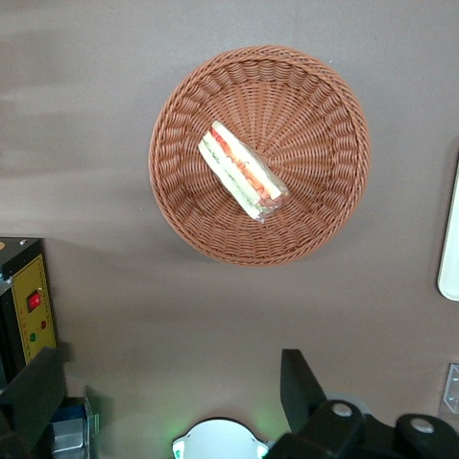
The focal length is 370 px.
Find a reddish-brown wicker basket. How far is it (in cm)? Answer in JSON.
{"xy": [181, 211], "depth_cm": 54.5}
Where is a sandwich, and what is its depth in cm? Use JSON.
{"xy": [242, 174], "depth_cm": 46.3}
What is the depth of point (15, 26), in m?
0.516
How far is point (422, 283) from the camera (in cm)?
59.4
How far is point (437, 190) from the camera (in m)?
0.545
